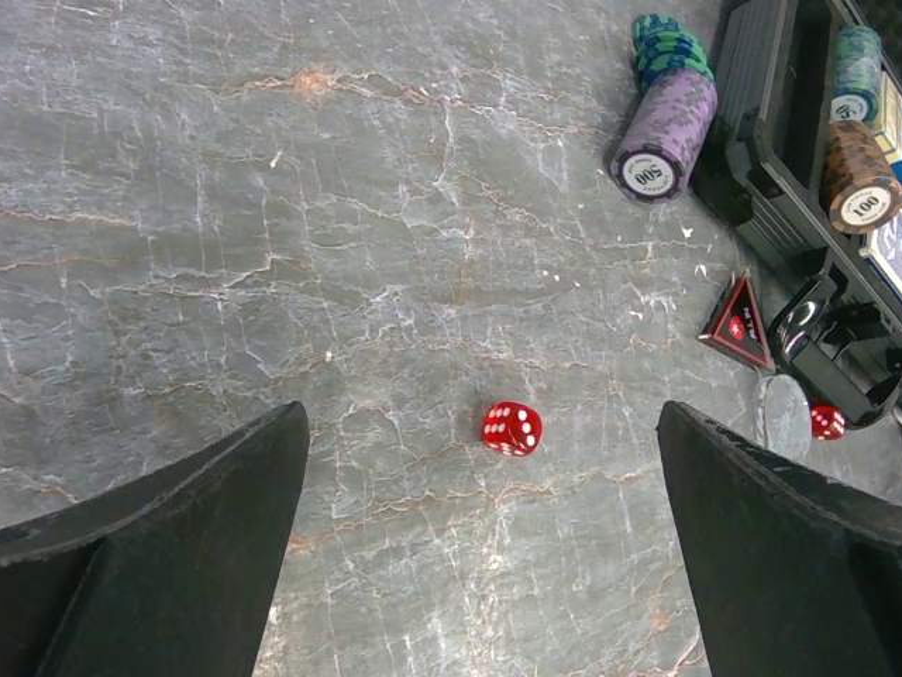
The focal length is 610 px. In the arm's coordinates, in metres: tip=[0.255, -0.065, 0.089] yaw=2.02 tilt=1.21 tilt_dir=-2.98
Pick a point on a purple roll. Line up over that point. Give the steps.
Purple roll: at (661, 137)
Where the gripper would land: (343, 438)
Error right in the picture ≈ 0.144 m
Error up in the picture ≈ 0.151 m
Picture right, in the arm's axes = (cos(yaw), sin(yaw)) = (cos(2.02), sin(2.02)) = (-0.434, 0.901)
Picture up, in the arm's axes = (-sin(yaw), cos(yaw)) = (-0.901, -0.434)
Move = error right · picture right + error up · picture up = 0.144 · (-0.434, 0.901) + 0.151 · (-0.901, -0.434) = (-0.199, 0.064) m
Target = tip + move = (0.255, -0.065) + (-0.199, 0.064) = (0.056, -0.001) m
Length of the move = √((-0.199)² + 0.064²) = 0.209 m
Lined up to begin with (within 0.02 m)? 0.209 ≥ 0.02, so no
